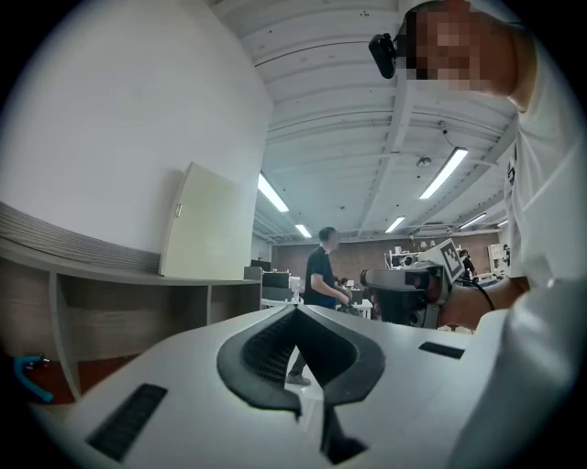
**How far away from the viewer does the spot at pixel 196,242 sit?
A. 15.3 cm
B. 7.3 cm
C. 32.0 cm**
C

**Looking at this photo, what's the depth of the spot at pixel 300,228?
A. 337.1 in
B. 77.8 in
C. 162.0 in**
C

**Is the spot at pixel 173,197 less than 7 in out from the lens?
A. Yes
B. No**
B

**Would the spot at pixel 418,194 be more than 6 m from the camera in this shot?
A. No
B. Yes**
A

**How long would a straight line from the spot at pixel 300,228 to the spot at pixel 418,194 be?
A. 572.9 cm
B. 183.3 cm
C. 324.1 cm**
C

